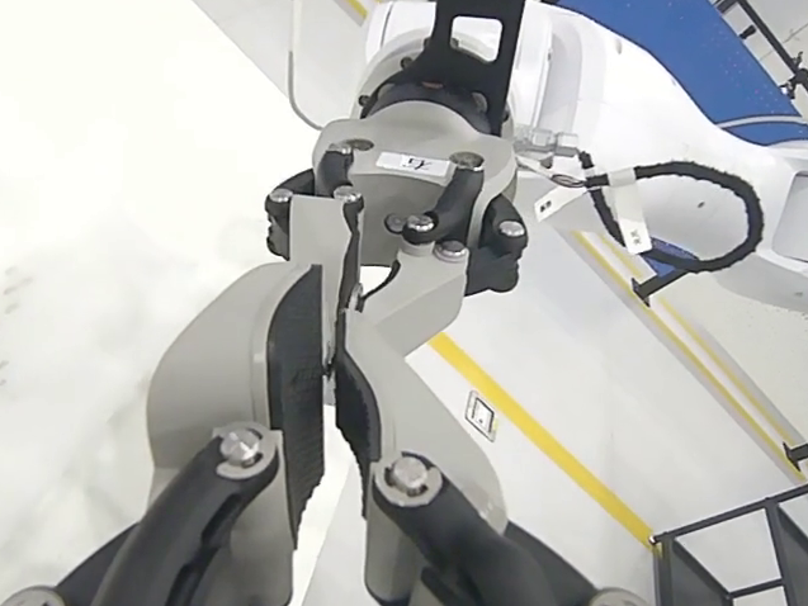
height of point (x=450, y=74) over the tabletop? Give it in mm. Roughly 232 millimetres.
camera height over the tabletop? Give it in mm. Roughly 301 millimetres.
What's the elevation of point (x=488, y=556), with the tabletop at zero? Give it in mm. Roughly 254 millimetres.
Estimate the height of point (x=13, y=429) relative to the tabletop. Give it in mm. Roughly 0 millimetres.
